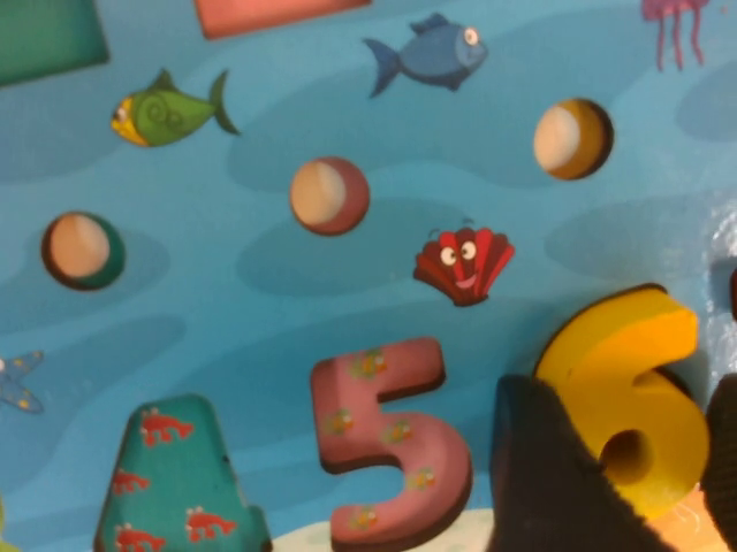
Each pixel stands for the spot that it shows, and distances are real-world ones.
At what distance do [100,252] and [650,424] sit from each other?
92mm

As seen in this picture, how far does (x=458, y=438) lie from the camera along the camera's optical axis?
122 millimetres

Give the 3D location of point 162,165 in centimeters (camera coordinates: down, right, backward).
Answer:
(-1.8, -3.1, -10.6)

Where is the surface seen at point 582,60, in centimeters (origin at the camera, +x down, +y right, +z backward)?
(-3.4, 3.2, -10.7)

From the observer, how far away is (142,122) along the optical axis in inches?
4.08

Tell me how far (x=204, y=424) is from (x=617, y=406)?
2.70 inches

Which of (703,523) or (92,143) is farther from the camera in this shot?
(703,523)

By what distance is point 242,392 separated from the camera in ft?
0.381

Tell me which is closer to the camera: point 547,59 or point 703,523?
point 547,59

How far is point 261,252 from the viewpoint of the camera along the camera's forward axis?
110 mm

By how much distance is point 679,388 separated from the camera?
0.121 metres

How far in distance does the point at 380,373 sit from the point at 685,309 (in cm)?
5.0

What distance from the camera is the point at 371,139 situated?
0.107m

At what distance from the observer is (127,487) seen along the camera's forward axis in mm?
122

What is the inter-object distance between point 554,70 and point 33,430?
3.95 inches

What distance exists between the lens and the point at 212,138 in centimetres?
10.5

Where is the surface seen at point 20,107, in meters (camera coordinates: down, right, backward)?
(-0.025, -0.051, -0.102)

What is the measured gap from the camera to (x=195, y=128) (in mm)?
105

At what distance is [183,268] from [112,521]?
0.161 feet
